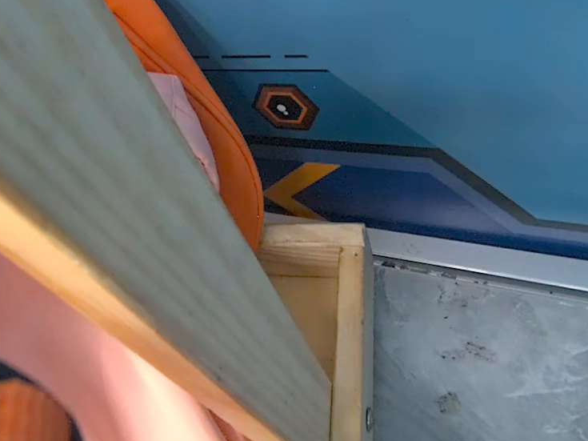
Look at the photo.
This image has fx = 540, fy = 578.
In terms of depth, which comes first from the camera: the point at (162,202) or the point at (412,282)? Tell me briefly.
The point at (162,202), by the look of it.

the depth at the point at (68,232)? Tell me briefly.
3in or so.

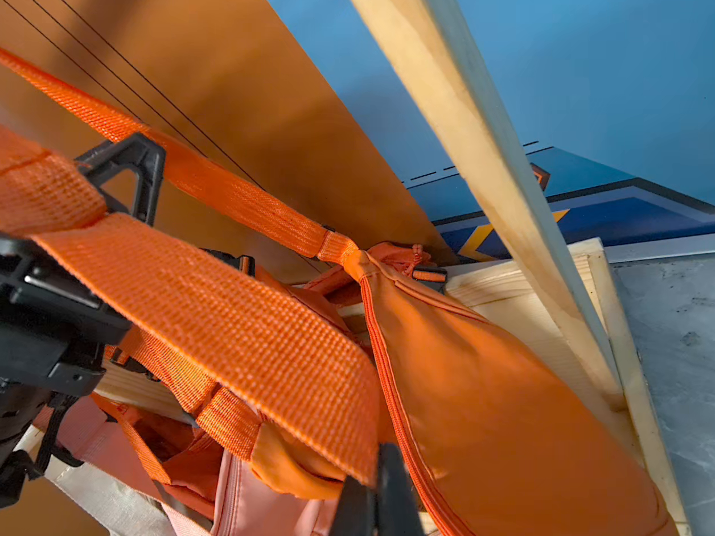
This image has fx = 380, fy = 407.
In terms of depth, which comes first from the camera: the point at (608,118) or the point at (411,45)? Tell me briefly.
The point at (411,45), by the look of it.

the depth at the point at (245,478)? Tell me briefly.
16in or so.

